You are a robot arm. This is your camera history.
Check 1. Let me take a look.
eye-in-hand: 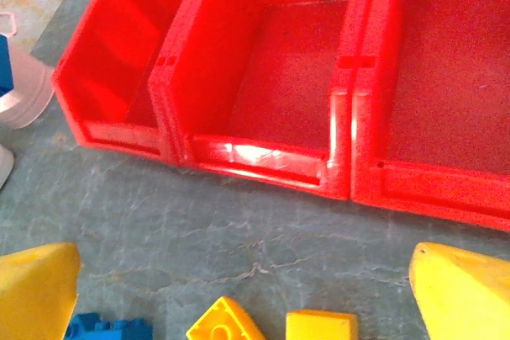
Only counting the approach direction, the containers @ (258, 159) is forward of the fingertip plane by 11 centimeters.
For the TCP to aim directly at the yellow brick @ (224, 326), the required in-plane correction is 1 centimeter left and 11 centimeters down.
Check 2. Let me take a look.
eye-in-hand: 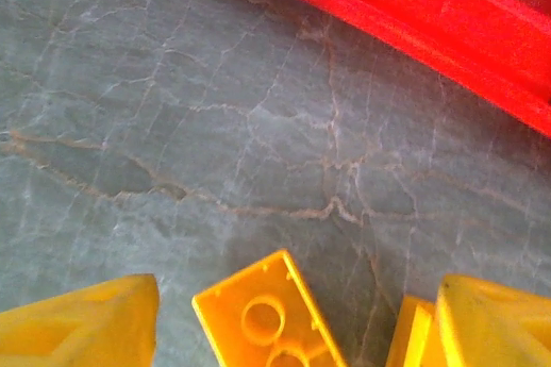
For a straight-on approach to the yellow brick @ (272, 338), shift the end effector 1 centimeter left and 3 centimeters down.
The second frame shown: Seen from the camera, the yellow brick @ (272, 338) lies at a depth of 12 centimeters.
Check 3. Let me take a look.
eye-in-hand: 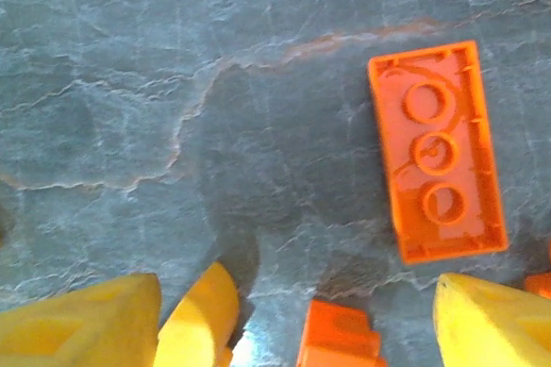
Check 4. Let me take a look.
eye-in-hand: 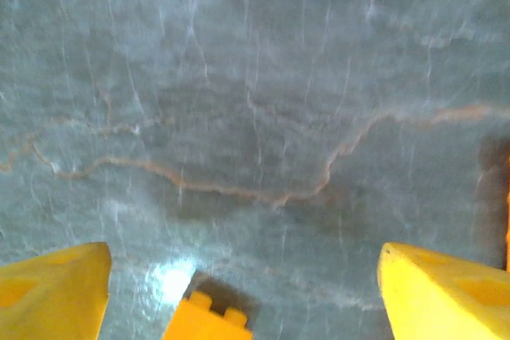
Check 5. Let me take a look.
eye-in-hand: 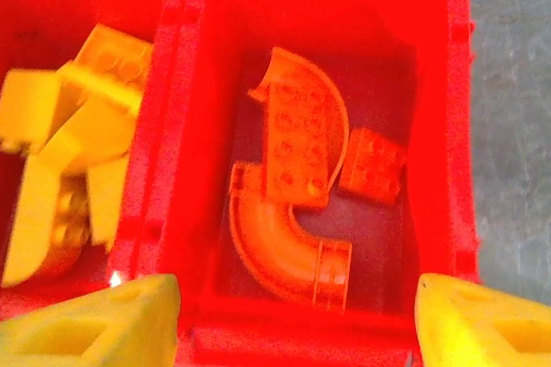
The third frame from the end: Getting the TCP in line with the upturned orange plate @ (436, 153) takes 4 centimeters right and 1 centimeter up.
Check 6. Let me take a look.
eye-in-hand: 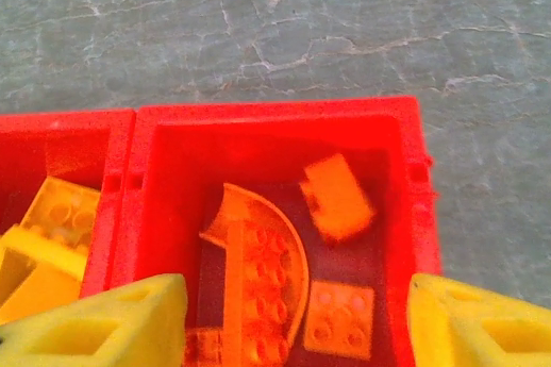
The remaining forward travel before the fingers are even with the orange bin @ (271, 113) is 9 centimeters.
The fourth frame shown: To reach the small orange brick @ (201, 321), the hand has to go left.
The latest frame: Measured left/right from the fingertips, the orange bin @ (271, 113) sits 1 centimeter left.
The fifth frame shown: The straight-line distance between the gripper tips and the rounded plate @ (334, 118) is 14 centimeters.
